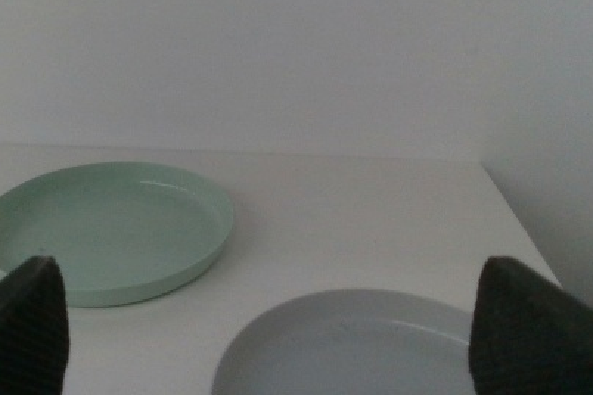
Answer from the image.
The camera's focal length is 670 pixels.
Horizontally in the photo, is the path from the grey bowl seen at (354,344) to the green bowl seen at (109,230) to the right or to the left? left
Given the green bowl seen at (109,230), is the grey bowl seen at (354,344) down or up from it in the picture? down
